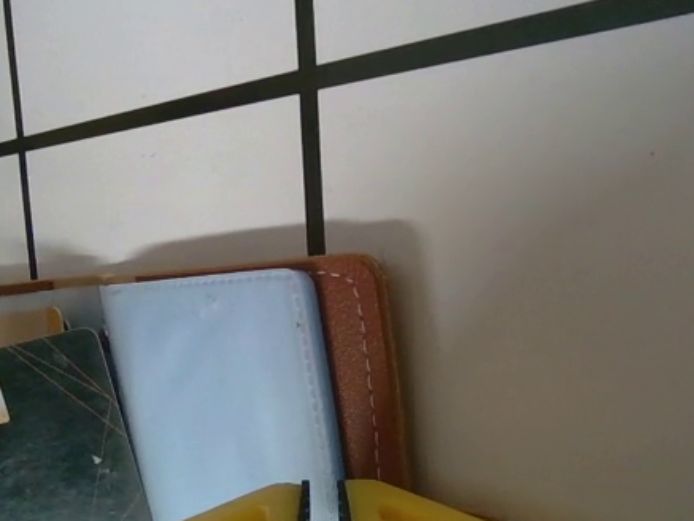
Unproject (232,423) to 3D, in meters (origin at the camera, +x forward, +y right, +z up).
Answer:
(0.108, -0.020, -0.029)

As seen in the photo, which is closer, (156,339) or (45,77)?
(156,339)

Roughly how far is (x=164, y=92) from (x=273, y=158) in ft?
0.109

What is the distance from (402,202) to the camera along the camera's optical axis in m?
0.098

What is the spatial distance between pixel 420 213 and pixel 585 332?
0.029 m

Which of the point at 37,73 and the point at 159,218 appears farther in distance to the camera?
the point at 37,73

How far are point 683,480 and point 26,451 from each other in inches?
4.80

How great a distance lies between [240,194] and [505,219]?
0.052 meters

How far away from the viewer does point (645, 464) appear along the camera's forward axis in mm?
80

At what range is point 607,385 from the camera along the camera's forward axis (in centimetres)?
8.2

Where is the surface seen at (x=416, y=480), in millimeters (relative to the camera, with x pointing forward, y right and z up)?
(100, 11, -35)

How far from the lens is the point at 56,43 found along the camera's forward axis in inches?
5.89

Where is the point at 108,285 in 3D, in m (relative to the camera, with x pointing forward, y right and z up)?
(0.127, -0.049, -0.005)

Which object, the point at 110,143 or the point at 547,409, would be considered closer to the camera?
the point at 547,409

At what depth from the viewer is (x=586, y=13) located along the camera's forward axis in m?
0.080

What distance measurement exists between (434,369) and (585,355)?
0.89 inches

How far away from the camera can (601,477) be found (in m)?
0.084

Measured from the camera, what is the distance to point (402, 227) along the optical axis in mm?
98

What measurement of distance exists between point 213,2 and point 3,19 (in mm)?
82

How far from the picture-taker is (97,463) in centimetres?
12.8

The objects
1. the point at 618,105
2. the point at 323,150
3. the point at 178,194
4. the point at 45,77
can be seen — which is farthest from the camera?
the point at 45,77

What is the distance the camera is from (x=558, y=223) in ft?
0.276

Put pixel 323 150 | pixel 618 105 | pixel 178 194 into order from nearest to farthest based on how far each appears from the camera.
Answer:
pixel 618 105
pixel 323 150
pixel 178 194
